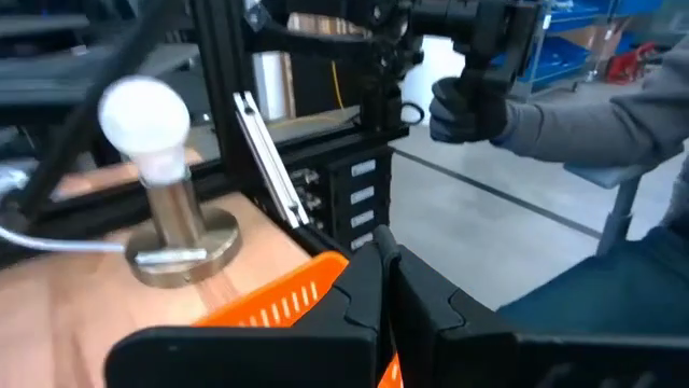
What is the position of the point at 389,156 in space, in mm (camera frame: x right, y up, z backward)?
(62, 60, -519)

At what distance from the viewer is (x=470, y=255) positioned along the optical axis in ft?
4.693

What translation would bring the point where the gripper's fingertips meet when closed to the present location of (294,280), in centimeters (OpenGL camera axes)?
(-4.2, -3.1, -9.9)

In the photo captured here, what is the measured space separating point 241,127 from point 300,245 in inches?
5.74

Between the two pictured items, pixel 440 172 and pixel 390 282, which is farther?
pixel 440 172

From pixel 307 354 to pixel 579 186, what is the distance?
2.307 meters

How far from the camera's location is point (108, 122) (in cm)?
24.5

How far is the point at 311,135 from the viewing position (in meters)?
0.508

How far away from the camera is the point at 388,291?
89 millimetres

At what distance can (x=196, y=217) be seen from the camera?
29.7 centimetres

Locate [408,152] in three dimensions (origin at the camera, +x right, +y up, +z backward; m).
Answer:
(0.414, 0.301, -2.367)

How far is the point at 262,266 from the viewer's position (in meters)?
0.305

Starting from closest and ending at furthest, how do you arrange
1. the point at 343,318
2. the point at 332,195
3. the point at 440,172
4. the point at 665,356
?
the point at 665,356 → the point at 343,318 → the point at 332,195 → the point at 440,172

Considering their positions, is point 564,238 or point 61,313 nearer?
point 61,313

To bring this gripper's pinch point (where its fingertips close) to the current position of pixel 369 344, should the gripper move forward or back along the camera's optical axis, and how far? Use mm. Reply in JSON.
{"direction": "back", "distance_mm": 74}

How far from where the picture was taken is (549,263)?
138.3 cm

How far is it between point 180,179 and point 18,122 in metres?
0.487

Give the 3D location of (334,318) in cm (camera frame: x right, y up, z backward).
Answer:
(-0.2, -2.1, -6.1)

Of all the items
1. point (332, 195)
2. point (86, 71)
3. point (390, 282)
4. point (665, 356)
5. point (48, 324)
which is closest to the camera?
point (665, 356)

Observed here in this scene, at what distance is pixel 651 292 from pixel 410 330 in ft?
2.167

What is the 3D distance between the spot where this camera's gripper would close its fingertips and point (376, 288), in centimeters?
3.5

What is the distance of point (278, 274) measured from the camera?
297mm

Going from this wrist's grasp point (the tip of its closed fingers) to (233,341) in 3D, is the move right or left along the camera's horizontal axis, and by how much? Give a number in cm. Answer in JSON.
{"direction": "left", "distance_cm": 2.2}

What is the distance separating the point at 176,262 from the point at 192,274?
0.057ft

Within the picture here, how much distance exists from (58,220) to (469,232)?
149.8 centimetres

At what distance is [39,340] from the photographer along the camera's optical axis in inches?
9.48

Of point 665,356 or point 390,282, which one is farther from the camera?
point 390,282
